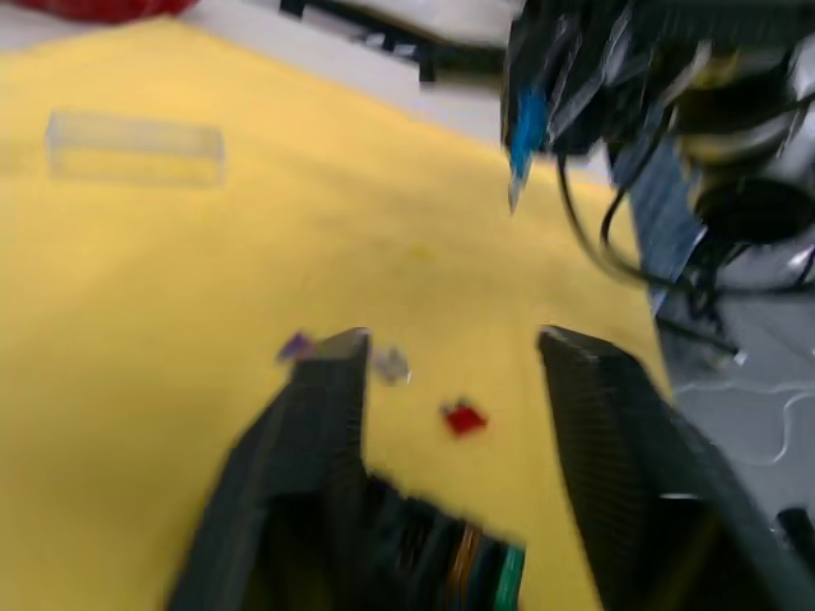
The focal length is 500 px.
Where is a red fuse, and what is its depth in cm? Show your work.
Position in the image: (462, 419)
Edge pixels: (457, 403), (471, 430)
Size in pixels = √((471 - 457)² + (430 - 403)²) = 30 px
Physical size ≈ 1.5 cm
Depth = focal length × physical size / size in pixels = 500 × 1.5 / 30 = 25.0 cm
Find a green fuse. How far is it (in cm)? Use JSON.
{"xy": [513, 563], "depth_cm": 17.0}
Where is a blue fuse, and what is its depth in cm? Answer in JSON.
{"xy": [532, 108], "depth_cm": 9.9}
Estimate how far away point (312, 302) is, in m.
0.27
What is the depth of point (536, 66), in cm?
10.4
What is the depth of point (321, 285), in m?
0.29
